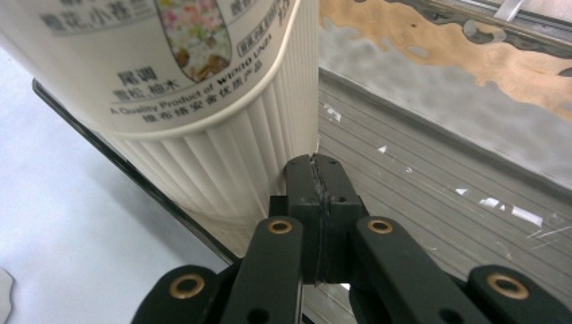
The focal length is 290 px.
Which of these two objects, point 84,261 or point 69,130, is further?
point 69,130

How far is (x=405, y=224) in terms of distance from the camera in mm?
165

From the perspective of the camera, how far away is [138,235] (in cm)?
17.2

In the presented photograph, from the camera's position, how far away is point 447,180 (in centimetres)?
17.6

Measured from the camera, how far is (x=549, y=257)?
15.1cm

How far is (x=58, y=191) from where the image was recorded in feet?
0.629

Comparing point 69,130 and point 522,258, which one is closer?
point 522,258

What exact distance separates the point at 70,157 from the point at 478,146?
27.4cm

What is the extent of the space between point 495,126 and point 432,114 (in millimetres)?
36

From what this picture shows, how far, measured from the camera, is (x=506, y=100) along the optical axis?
0.507 ft

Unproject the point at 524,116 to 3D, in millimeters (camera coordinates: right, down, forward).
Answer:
(128, -24, 155)

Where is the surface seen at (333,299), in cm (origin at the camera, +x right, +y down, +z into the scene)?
(2.5, 6.9, 14.8)

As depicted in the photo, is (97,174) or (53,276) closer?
(53,276)

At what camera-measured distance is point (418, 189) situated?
0.574ft

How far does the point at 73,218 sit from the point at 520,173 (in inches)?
10.79

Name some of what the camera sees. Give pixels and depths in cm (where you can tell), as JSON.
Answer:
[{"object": "tray floor", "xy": [439, 188], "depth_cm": 17.4}, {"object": "cream bottle", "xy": [203, 115]}]

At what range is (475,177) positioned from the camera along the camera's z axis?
175 millimetres

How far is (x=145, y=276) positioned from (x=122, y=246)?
0.024m
